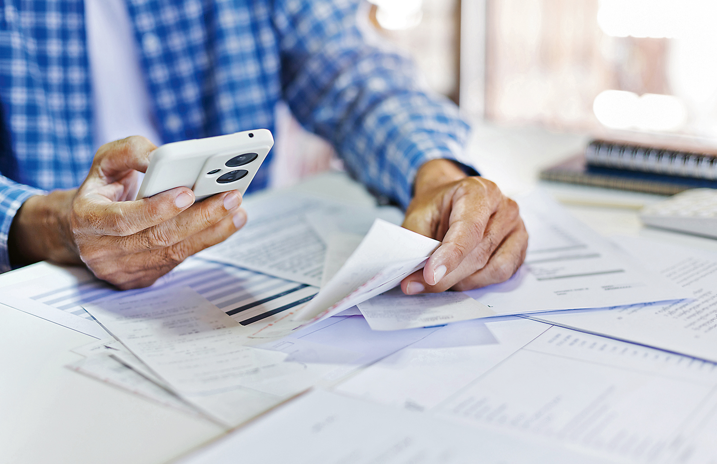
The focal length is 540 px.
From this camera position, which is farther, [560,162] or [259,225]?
[560,162]

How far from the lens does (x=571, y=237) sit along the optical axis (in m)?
0.68

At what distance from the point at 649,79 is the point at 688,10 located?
1.38 feet

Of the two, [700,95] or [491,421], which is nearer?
[491,421]

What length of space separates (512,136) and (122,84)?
2.67ft

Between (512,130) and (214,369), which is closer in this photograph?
(214,369)

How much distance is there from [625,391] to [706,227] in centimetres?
42

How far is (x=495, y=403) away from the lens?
36 cm

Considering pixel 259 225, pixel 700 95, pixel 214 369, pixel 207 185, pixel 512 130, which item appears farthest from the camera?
pixel 700 95

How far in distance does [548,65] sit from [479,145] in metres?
2.71

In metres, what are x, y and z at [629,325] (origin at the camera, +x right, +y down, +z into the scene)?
(0.23, 0.08, 0.46)

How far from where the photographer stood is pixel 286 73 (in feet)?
3.68

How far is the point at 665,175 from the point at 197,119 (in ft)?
2.76

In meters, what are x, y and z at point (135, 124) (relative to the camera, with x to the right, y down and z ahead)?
(-0.42, -0.20, 1.03)

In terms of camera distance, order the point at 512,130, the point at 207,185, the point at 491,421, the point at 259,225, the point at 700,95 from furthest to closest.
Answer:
1. the point at 700,95
2. the point at 512,130
3. the point at 259,225
4. the point at 207,185
5. the point at 491,421

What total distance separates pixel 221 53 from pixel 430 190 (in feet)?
1.85

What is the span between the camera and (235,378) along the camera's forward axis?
405mm

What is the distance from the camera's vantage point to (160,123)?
102cm

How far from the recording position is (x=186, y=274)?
626mm

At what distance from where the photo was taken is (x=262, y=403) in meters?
0.38

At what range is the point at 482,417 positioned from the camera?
0.35 meters

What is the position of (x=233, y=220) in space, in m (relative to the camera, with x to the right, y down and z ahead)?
(-0.13, -0.01, 0.58)

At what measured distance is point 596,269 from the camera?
0.58 meters
